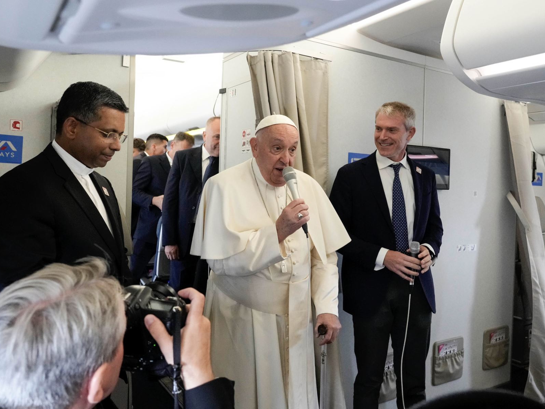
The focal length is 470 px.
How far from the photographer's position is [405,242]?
10.2 feet

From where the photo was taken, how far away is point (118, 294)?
106cm

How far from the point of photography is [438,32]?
11.4 feet

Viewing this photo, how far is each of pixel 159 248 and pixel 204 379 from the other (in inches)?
144

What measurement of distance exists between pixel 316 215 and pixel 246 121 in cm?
102

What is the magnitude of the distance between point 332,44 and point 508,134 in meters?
2.22

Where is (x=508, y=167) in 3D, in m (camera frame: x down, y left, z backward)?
(-0.37, -2.35, -4.65)

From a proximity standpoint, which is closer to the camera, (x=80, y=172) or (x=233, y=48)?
(x=233, y=48)

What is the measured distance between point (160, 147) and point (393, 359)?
4968 millimetres

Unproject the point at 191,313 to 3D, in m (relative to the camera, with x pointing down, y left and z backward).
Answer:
(0.28, 0.21, -1.21)

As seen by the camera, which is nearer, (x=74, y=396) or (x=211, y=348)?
(x=74, y=396)

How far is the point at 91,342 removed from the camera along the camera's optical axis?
951mm

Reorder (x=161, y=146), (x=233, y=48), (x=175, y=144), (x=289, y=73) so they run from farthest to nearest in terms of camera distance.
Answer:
(x=161, y=146), (x=175, y=144), (x=289, y=73), (x=233, y=48)

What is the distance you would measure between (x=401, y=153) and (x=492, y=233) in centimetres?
195

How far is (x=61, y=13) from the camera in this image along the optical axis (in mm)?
684

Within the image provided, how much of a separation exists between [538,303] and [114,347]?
4.43 meters

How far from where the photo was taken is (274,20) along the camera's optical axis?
79 cm

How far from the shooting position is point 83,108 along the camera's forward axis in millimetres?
2089

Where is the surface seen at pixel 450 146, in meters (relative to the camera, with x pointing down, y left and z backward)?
(-0.52, -1.60, -4.20)

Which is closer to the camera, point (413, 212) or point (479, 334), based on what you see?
point (413, 212)

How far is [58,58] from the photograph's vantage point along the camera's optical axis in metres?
2.78

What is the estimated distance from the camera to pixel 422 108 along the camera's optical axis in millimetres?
3994

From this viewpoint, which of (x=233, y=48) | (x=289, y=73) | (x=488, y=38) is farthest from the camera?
(x=289, y=73)
